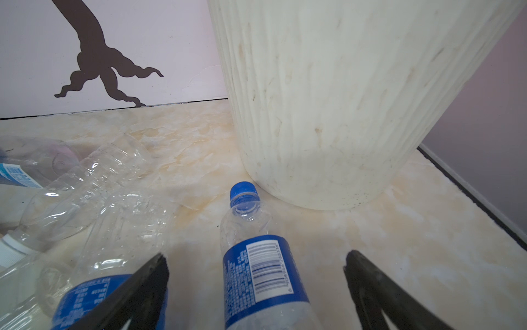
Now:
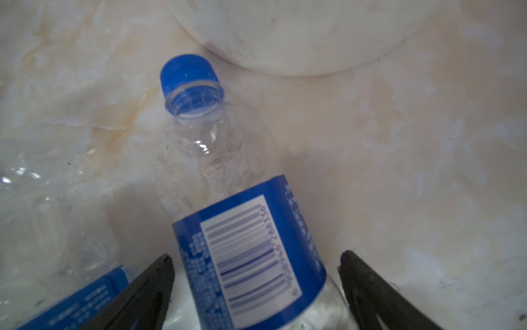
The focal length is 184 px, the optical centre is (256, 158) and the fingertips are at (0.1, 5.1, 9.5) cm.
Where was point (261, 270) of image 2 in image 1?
[272, 272]
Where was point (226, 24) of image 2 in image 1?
[270, 174]
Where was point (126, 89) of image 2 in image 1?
[207, 191]
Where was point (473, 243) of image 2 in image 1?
out of view
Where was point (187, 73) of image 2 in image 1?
[248, 188]
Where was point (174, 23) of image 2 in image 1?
[242, 168]
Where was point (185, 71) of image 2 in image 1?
[247, 187]
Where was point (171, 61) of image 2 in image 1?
[238, 183]
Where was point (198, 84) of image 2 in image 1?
[249, 194]
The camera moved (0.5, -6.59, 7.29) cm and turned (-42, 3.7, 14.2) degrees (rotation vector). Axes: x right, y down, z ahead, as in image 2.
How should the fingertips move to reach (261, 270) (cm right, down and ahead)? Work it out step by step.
In image 1: (272, 272)
Lens distortion: small
With the camera's turn undone = (272, 272) rotated by (42, -3.7, -14.2) degrees = (266, 121)
Shift in y = 121 - 270 = -149 px
Pixels from centre = 121 - 158 = -37 px
Depth = (focal length × move down - pixels from centre × move ahead) / shift = (184 × (-6.59) - (-37) × 7.29) / (-149) = (-1212.56 - (-269.73)) / (-149) = -942.83 / (-149) = 6.3 cm
Right of the camera ≈ 0.2 cm
Down from the camera ≈ 3.6 cm
From the fingertips = (right, down, depth) - fingertips = (0.2, 3.6, 6.3) - (0.1, 5.1, 9.5) = (0.1, -1.5, -3.2) cm
If I closed now, would that point be between the fingertips? no
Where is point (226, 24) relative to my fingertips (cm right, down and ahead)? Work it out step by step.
In image 1: (270, 174)
Lens distortion: small
With the camera's turn undone = (270, 174) rotated by (42, -3.7, -14.2) degrees = (244, 17)
Shift in x = 244 - 226 = 18 px
Pixels from centre = 244 - 256 = -12 px
Depth = (focal length × move right - pixels from centre × move ahead) / shift = (184 × 0.5 - (-12) × 7.29) / 18 = (92 - (-87.48)) / 18 = 179.48 / 18 = 10.0 cm
Right of the camera ≈ -1.7 cm
Down from the camera ≈ -6.7 cm
From the fingertips = (right, down, depth) - fingertips = (-1.7, -6.7, 10.0) - (0.1, 5.1, 9.5) = (-1.8, -11.8, 0.5) cm
If I closed now, would that point be between the fingertips? no
